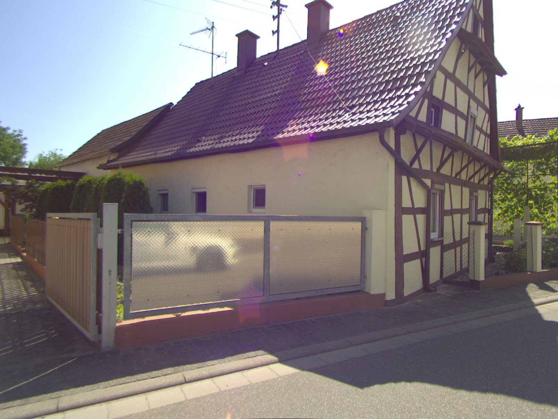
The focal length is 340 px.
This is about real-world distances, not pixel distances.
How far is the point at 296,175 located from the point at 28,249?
7022 millimetres

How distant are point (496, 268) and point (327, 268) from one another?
233 inches

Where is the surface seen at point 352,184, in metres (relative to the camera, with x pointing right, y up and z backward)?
(1.32, 0.43, -6.15)

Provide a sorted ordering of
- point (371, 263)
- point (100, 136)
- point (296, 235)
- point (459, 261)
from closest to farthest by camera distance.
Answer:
point (296, 235) → point (371, 263) → point (459, 261) → point (100, 136)

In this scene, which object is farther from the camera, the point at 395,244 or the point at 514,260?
the point at 514,260

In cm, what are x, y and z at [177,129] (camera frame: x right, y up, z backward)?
(-341, 260, -1168)

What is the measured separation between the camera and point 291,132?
6695 millimetres

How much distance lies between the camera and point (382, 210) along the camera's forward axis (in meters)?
5.70

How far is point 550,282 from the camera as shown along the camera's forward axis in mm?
7823

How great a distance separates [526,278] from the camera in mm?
8106

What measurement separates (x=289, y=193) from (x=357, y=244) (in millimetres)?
1988

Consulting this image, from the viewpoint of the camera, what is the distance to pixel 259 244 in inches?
186

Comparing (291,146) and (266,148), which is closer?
(291,146)

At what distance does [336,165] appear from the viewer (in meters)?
6.34

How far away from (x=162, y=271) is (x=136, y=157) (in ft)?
15.5

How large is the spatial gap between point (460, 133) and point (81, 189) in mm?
10279

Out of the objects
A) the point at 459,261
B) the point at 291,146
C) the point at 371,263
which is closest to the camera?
the point at 371,263

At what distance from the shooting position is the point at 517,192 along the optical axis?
14305mm

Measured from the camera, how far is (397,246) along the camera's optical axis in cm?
592

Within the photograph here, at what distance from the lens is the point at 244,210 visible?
801cm

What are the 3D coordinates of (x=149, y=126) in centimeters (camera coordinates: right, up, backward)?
(-533, 326, -1425)

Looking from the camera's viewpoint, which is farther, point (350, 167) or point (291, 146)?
point (291, 146)

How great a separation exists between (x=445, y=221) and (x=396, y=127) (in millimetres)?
3189
